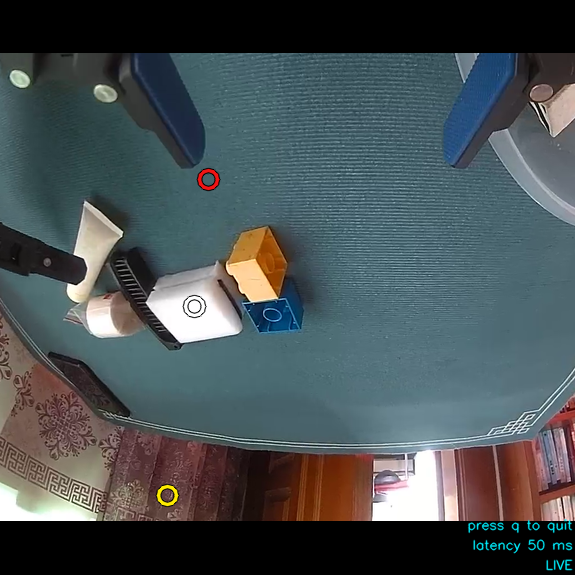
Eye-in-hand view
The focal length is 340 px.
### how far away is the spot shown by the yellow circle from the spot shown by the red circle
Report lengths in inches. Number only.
24.2

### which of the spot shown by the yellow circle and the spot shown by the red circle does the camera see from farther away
spot shown by the yellow circle

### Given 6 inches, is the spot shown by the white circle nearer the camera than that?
No.

